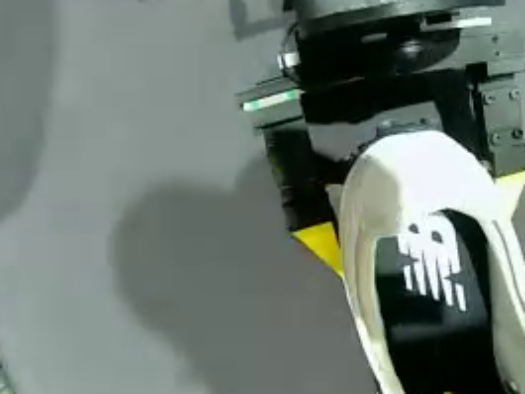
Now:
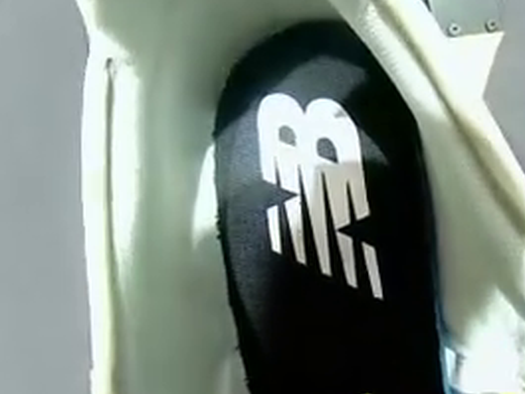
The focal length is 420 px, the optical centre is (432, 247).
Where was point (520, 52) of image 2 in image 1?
out of view
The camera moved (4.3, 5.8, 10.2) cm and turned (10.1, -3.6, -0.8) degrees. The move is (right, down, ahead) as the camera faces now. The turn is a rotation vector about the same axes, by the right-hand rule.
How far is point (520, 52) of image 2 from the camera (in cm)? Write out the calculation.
Match in image 1: out of view, so can't triangulate
Depth ≈ 16.4 cm
